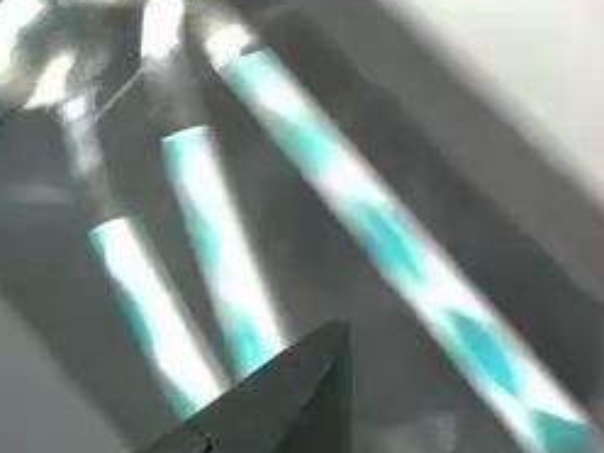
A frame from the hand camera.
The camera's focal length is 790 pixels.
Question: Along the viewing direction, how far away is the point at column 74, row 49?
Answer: 170 mm

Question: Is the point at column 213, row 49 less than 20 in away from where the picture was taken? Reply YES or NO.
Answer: YES

